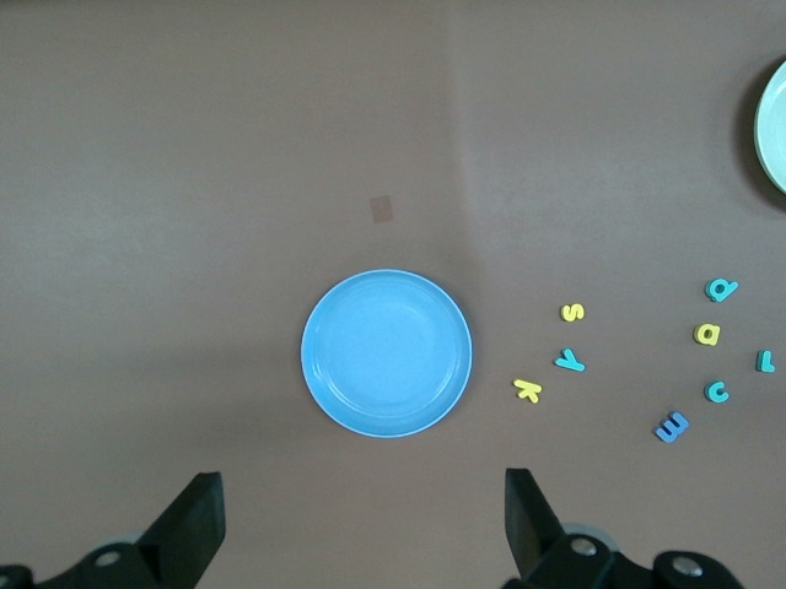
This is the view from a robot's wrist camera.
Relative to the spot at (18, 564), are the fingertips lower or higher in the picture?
In the picture, the fingertips appear higher than the spot at (18, 564).
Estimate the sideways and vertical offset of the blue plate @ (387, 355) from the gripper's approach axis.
The gripper should go 2 mm to the left and 39 mm down.
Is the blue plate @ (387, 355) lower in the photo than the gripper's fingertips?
No.
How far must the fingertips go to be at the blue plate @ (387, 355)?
Distance is 403 mm.
